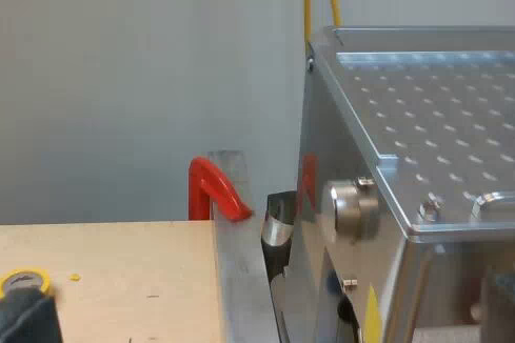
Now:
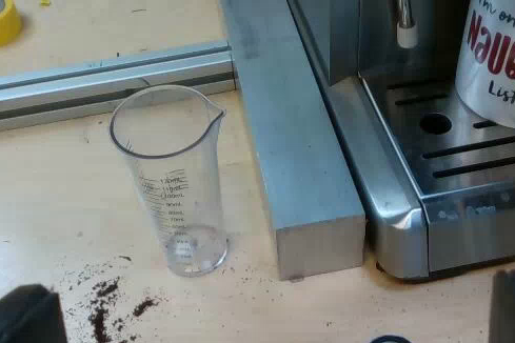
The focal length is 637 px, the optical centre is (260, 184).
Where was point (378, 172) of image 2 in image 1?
out of view
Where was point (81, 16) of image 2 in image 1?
[104, 295]
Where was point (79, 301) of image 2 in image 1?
out of view
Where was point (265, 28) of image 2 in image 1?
out of view
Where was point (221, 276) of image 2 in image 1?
out of view
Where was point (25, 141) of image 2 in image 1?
out of view
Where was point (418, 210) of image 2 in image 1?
out of view
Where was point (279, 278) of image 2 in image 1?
out of view
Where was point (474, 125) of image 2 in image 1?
out of view
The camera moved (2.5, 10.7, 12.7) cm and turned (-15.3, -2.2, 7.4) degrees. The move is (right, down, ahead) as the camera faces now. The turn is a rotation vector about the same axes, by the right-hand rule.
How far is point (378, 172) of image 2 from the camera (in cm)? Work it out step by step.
Same point in image 1: out of view, so can't triangulate
Estimated depth: about 36.8 cm
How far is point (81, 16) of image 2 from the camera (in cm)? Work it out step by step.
Same point in image 1: (104, 295)
Lens distortion: small
Corrected for the turn = (104, 295) rotated by (15.3, 2.2, -7.4) degrees = (136, 141)
Parallax in y = 141 - 16 = 125 px
Pixels from centre = 141 - 184 = -43 px
Depth = (focal length * move down - pixels from centre * move ahead) / parallax = (637 * 10.7 - (-43) * 12.7) / 125 = (6815.9 - (-546.1)) / 125 = 7362 / 125 = 58.9 cm
